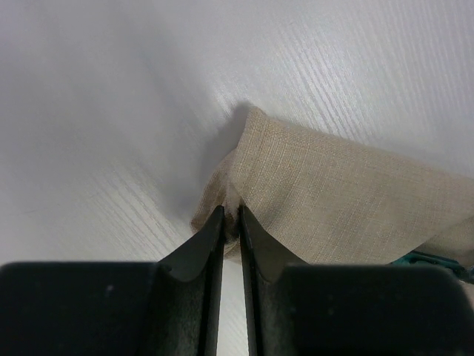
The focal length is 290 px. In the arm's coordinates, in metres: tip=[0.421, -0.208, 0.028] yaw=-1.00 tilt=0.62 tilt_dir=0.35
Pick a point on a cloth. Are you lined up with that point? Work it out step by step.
Cloth: at (341, 200)
Going straight down, the gripper lands at: (227, 206)
Gap right in the image ≈ 0.061 m
Gap up in the image ≈ 0.004 m
Image right, in the arm's axes = (cos(yaw), sin(yaw)) = (cos(-1.00), sin(-1.00)) = (0.540, -0.841)
Image up, in the arm's axes = (-sin(yaw), cos(yaw)) = (0.841, 0.540)
Move = gap right * image right + gap up * image up = 0.061 * (0.540, -0.841) + 0.004 * (0.841, 0.540) = (0.036, -0.049) m
New position = tip + move = (0.421, -0.208) + (0.036, -0.049) = (0.457, -0.257) m
Distance to move = sqrt(0.036^2 + (-0.049)^2) = 0.061 m
Lined up (within 0.02 m)? 0.061 >= 0.02, so no
